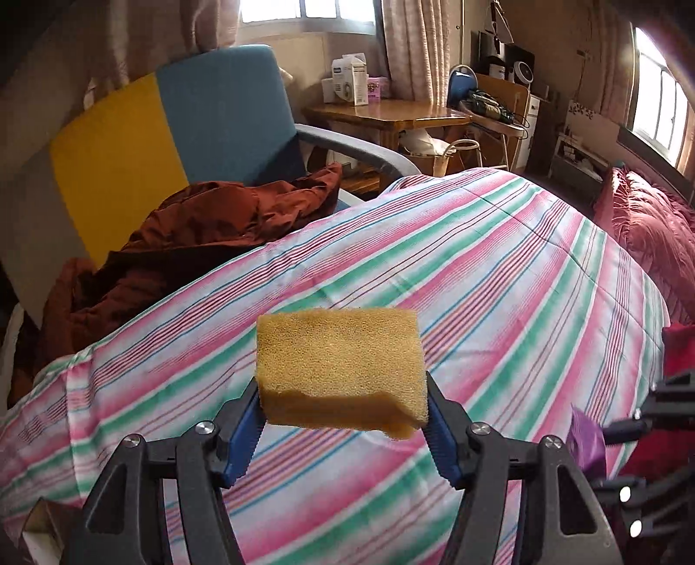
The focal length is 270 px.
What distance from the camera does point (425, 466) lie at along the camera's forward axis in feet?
0.533

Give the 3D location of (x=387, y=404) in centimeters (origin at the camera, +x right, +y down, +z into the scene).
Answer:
(1.8, 3.9, 9.6)

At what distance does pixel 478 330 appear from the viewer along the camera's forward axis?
0.234 metres

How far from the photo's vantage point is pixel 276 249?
320 millimetres

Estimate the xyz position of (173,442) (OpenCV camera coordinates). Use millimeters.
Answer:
(-57, 48, 69)

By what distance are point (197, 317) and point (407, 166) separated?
20.14 inches

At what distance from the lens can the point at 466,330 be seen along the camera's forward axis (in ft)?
0.769

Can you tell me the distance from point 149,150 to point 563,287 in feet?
3.079

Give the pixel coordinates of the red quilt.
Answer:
(652, 235)

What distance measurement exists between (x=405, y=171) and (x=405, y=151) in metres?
0.465

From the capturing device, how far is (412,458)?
0.168 metres

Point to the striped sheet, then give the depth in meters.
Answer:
[500, 278], 0.270 meters

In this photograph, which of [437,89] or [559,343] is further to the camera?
[437,89]

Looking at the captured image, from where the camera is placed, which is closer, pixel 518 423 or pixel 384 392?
pixel 384 392

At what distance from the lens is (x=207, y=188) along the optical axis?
40.6 cm

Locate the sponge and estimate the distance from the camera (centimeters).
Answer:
[339,374], 10.4 centimeters

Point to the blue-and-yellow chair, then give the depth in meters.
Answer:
(174,131), 0.517 meters

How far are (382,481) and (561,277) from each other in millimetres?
332

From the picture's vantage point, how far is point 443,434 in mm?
78

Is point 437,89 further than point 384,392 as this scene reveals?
Yes

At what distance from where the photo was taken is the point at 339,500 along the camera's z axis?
5.93 inches
